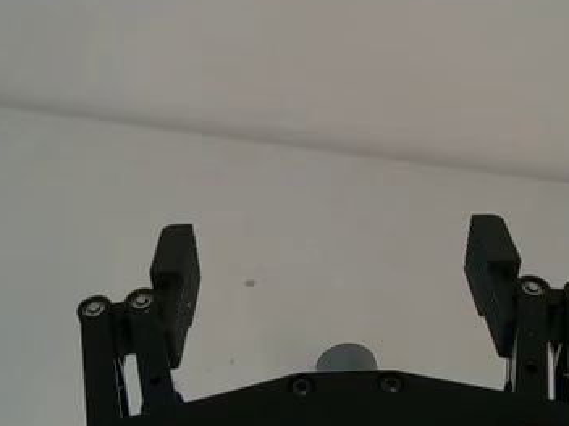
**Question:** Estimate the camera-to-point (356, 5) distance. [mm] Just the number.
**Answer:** 408

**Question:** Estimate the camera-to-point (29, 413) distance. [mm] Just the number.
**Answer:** 282

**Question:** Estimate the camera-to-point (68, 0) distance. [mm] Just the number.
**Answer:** 463

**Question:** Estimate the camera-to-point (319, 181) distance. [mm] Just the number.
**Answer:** 432

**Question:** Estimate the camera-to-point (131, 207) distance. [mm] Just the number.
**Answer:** 407

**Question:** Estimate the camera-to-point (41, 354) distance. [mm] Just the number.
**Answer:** 309

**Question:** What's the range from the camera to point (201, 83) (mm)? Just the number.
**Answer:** 476

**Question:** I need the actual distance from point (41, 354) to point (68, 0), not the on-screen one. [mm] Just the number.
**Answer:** 275

